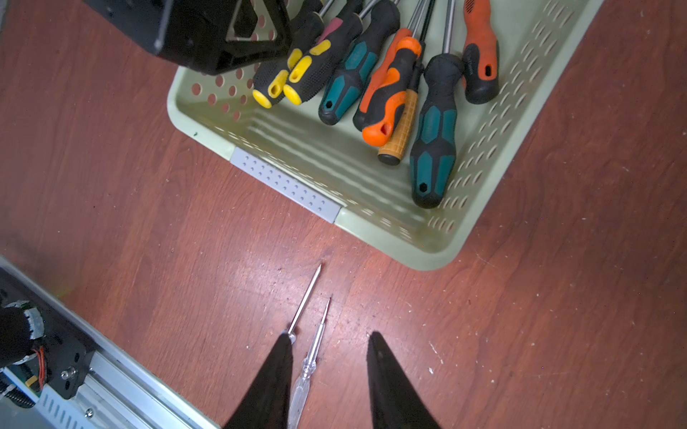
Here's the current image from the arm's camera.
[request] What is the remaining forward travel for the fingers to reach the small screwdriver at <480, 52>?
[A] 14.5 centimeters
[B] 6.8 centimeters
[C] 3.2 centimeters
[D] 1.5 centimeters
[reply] [A]
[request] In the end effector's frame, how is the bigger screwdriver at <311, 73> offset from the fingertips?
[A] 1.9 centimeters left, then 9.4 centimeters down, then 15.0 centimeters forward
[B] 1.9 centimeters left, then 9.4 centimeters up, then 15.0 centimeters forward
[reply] [B]
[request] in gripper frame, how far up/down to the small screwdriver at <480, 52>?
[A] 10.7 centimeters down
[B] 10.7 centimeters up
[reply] [B]
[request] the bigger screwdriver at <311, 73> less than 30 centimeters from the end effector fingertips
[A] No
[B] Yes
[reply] [B]
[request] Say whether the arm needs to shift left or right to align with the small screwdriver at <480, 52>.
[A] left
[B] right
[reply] [B]
